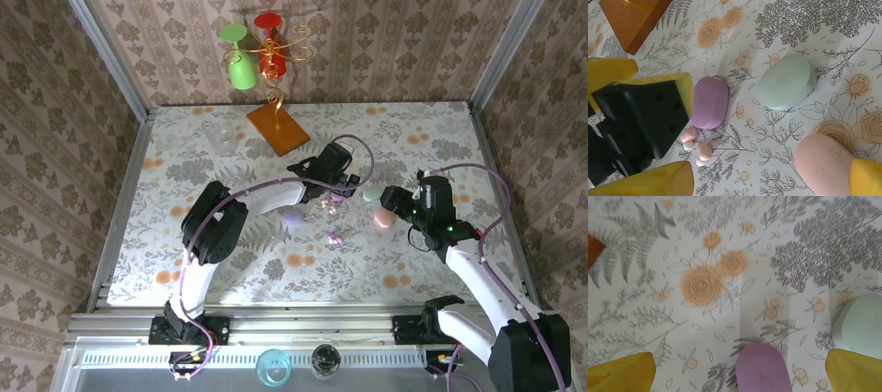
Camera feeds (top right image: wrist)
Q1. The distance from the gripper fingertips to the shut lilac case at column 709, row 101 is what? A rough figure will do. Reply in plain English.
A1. Straight-line range from the fingertips to the shut lilac case at column 709, row 101: 7 in.

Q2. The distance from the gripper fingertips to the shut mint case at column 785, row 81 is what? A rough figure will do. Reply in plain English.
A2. Distance from the fingertips to the shut mint case at column 785, row 81: 5 in.

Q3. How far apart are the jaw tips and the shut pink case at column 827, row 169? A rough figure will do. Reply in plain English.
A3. Straight-line range from the fingertips to the shut pink case at column 827, row 169: 4 in.

